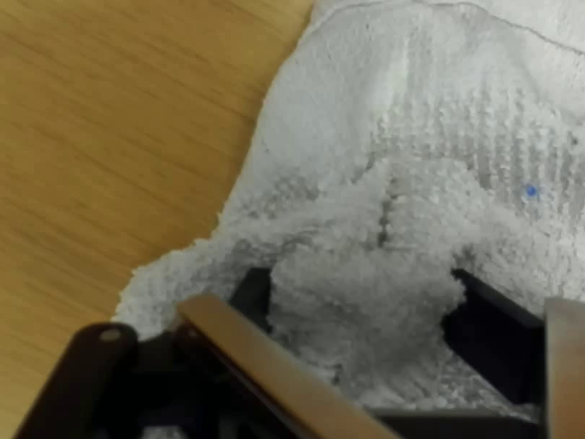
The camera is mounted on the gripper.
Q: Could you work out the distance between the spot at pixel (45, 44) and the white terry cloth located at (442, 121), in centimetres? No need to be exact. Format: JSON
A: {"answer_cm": 12}
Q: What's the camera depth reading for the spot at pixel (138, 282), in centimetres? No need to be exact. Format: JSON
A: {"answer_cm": 15}
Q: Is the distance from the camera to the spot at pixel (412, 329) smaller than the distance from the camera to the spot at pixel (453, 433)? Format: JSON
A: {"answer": false}
